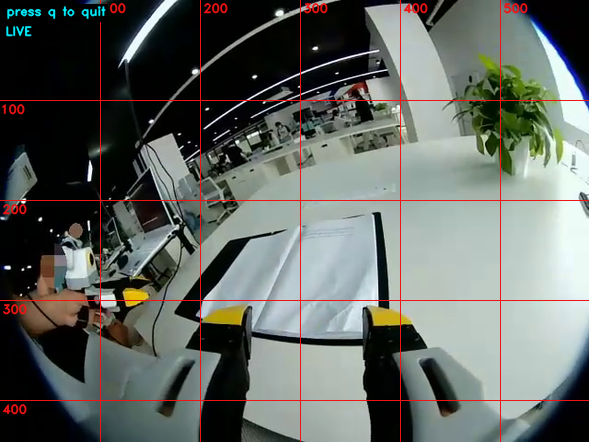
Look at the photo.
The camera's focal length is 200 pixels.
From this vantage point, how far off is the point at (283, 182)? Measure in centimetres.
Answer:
108.2
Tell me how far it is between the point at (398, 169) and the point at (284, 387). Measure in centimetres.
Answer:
72.3
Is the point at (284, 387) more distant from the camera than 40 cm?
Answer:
No.
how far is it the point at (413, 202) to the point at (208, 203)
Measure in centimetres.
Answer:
338.3
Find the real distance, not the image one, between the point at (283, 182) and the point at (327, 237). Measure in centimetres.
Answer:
72.9
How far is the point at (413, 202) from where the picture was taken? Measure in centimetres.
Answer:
42.6
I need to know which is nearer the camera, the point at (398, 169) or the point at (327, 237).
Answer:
point at (327, 237)
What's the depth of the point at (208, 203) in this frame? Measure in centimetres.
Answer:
316.8
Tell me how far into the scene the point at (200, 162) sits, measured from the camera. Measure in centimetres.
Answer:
476.2
